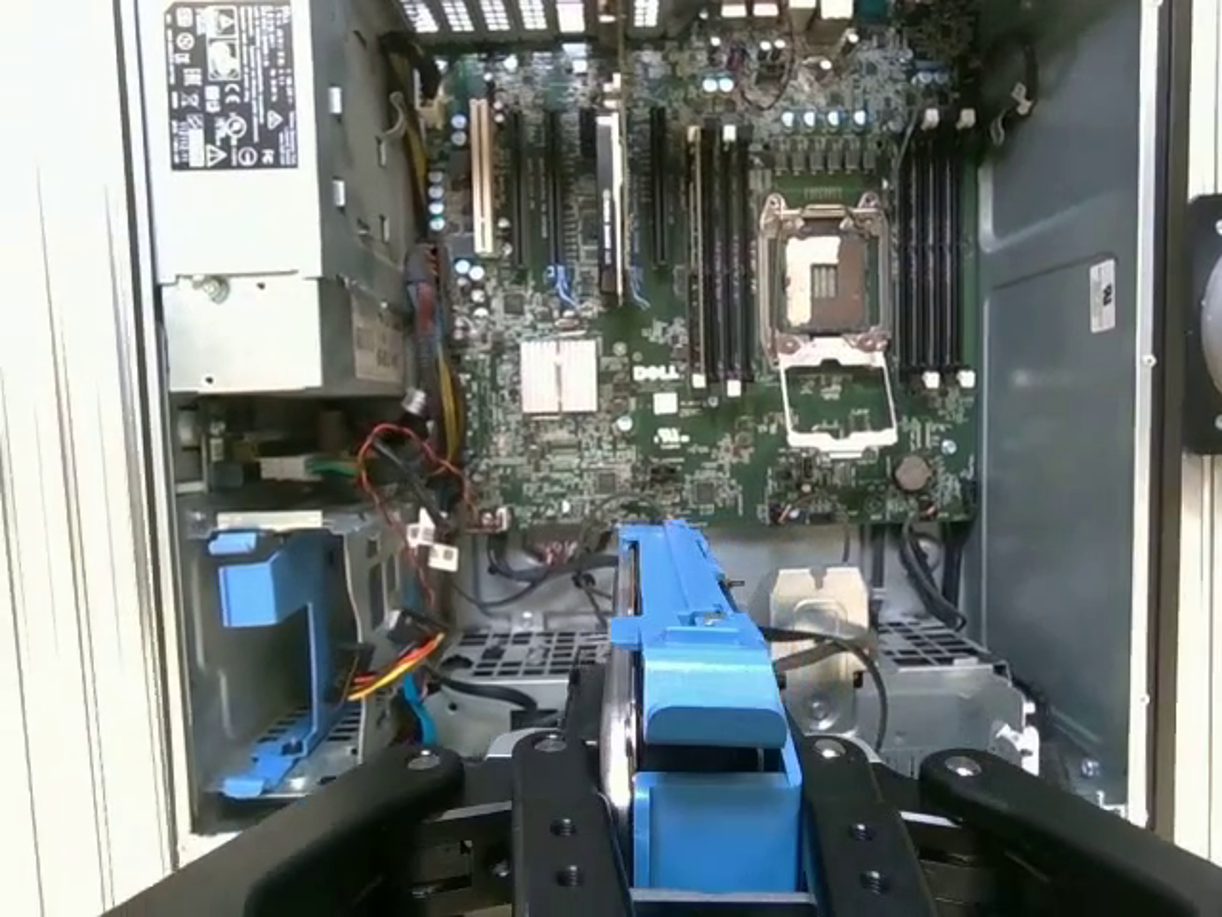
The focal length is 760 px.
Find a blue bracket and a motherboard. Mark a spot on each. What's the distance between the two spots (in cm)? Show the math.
Blue bracket: at (270, 577), depth ≈ 31.7 cm
Motherboard: at (707, 239), depth ≈ 43.9 cm
Offset across the image ≈ 26.8 cm
Depth offset = 43.9 − 31.7 = 12.2 cm
Straight-line distance = √(offset across the image² + depth offset²) = √(26.8² + 12.2²) = 29.4 cm
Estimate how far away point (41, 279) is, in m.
0.46
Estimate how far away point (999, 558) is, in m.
0.43
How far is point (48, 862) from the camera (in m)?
0.48
